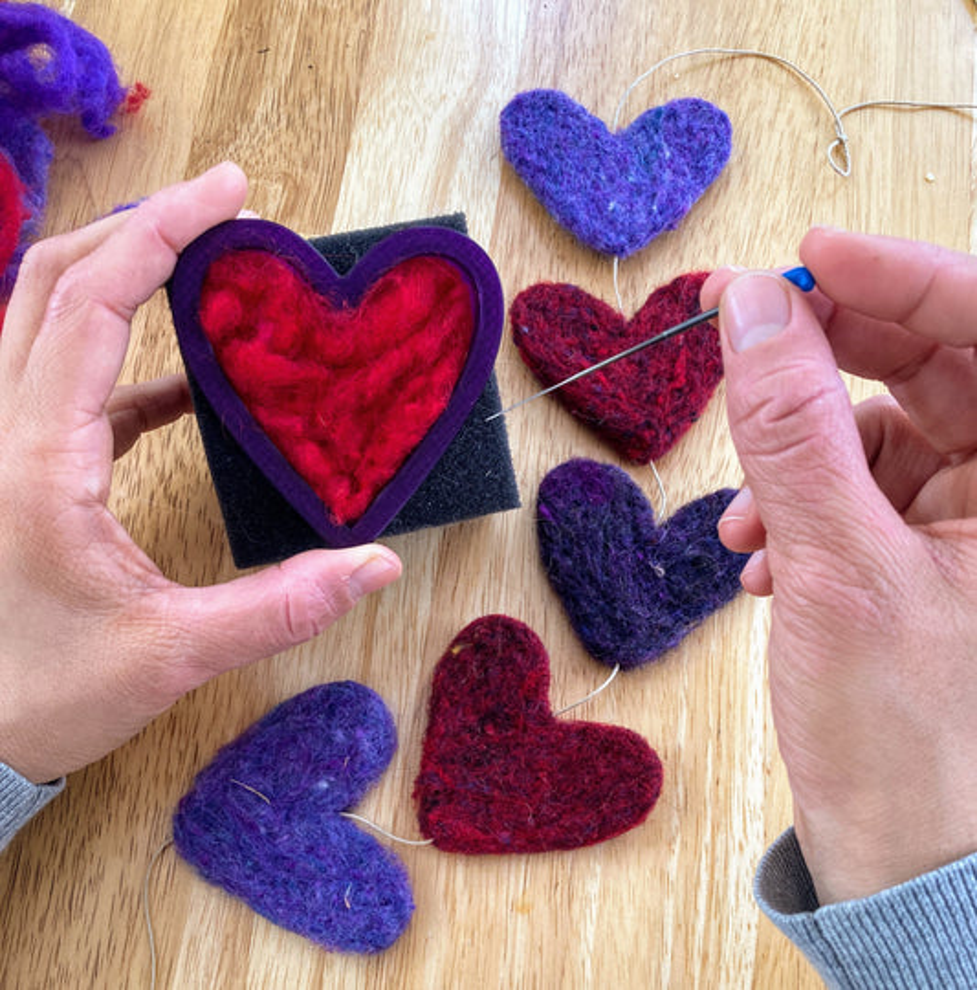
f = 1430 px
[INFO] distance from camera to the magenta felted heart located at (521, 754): 0.363 meters
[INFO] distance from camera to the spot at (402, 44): 0.392 meters
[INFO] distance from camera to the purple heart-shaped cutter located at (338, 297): 0.317 meters
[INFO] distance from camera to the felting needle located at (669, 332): 0.313 meters
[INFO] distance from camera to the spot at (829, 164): 0.391 meters
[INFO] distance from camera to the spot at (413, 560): 0.372 meters
